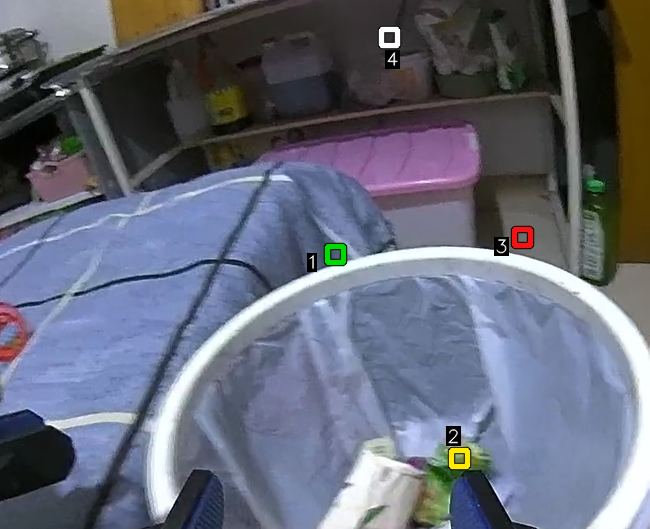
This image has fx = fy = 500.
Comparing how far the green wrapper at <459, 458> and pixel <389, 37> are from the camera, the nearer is the green wrapper at <459, 458>.
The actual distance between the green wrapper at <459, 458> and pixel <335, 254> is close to 271 millimetres.
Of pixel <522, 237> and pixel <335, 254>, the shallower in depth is pixel <335, 254>.
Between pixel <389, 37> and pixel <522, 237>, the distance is 636 millimetres.
